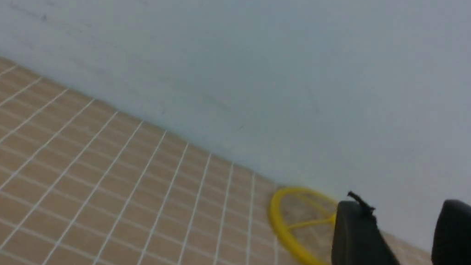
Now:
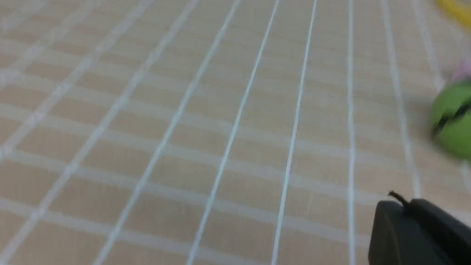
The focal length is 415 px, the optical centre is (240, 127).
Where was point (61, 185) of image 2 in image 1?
out of view
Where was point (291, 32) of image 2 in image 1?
[130, 242]
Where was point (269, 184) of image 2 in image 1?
out of view
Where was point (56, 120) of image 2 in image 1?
out of view
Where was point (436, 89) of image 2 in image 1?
out of view
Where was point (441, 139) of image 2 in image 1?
out of view
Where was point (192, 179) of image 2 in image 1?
out of view
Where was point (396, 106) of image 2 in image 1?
out of view
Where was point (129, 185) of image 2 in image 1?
out of view
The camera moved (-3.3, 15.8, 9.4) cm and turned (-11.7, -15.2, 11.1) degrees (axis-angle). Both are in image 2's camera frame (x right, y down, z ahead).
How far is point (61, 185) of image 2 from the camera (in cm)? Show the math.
Same point in image 1: out of view, so can't triangulate
Estimated depth ≈ 26.7 cm
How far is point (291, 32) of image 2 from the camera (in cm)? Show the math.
Same point in image 1: (130, 242)
Lens distortion: small
Without the rotation = (130, 242) rotated by (11.7, 15.2, -11.1) degrees = (259, 160)
Parallax in y = 160 - 32 = 128 px
Pixels from centre = 160 - 127 = 33 px
Depth = (focal length · move down - pixels from centre · move ahead) / parallax = (415 · 15.8 - 33 · 9.4) / 128 = (6557 - 310.2) / 128 = 6246.8 / 128 = 48.8 cm
